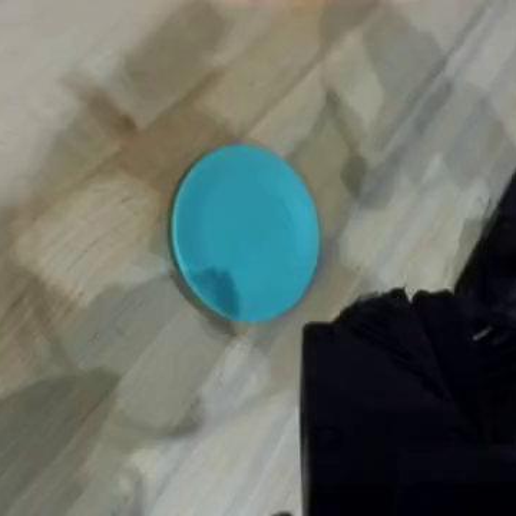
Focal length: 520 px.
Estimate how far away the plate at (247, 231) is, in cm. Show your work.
Real size ≈ 11.5 cm
Opposite edges: (244, 145), (244, 323)
Apparent size = 323 - 145 = 178 px
Distance = focal length × real size / apparent size = 520 × 11.5 / 178 = 33.6 cm
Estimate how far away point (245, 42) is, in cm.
35.6
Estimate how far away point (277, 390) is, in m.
0.355
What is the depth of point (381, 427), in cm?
12.9
